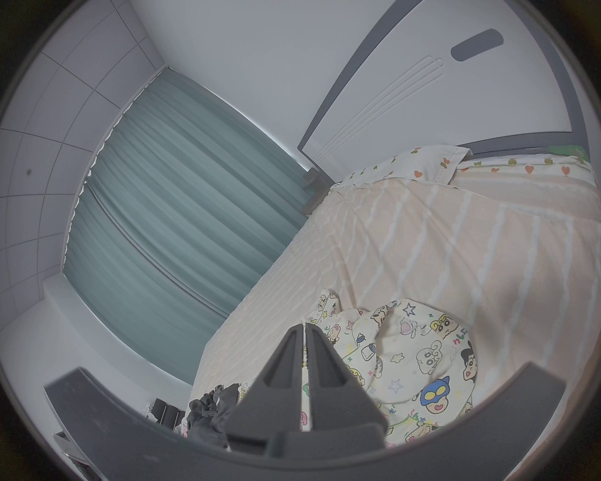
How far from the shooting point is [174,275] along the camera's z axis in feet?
4.732

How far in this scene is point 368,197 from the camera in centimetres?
46.7

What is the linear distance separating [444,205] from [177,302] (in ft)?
7.229

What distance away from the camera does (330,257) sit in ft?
1.987

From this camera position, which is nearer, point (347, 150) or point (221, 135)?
point (347, 150)

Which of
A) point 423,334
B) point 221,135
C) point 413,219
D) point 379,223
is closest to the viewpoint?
point 423,334

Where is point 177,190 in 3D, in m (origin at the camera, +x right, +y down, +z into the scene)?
(-1.209, -0.491, 1.326)

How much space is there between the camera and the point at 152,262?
52.47 inches

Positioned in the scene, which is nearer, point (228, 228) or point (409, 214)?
point (409, 214)

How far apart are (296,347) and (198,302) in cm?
193.5

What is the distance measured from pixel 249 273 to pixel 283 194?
35.06 inches

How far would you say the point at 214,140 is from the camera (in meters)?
1.339

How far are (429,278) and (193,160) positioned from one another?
188.5 centimetres

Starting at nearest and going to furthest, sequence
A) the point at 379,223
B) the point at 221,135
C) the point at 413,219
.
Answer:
the point at 413,219
the point at 379,223
the point at 221,135

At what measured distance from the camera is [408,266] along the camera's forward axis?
0.299 m

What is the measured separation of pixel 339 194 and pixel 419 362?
681mm

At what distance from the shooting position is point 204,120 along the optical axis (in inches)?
49.94

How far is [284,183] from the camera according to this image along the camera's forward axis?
1602 millimetres

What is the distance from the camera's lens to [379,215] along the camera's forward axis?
0.407 metres

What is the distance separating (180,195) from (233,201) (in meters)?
0.560

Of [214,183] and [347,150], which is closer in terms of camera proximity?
[347,150]

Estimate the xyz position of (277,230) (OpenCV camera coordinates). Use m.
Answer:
(-0.226, -0.096, 1.649)

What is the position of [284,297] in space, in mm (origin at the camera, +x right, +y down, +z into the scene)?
(-72, 269, 742)
